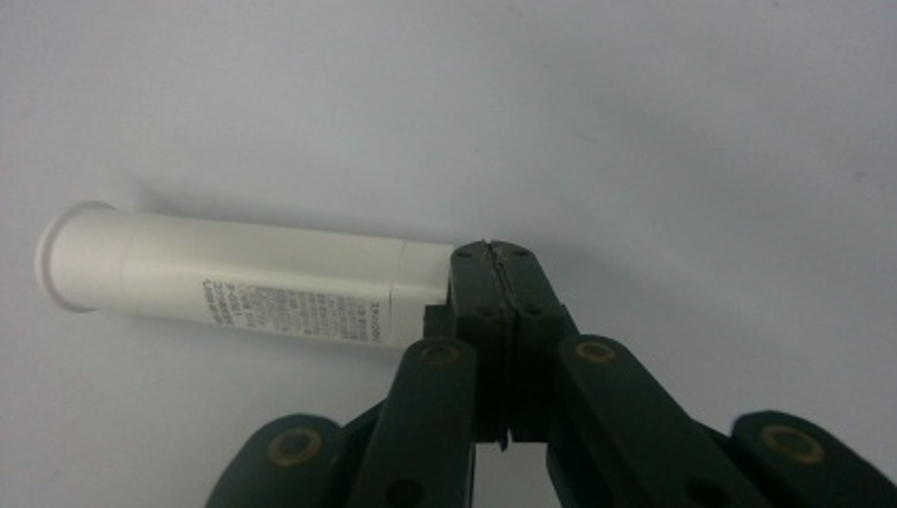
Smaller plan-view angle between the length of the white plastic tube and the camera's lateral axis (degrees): 6°
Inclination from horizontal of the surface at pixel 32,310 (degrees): 0°
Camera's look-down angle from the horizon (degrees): 85°
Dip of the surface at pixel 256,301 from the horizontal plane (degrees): 29°
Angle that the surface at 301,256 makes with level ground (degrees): 37°
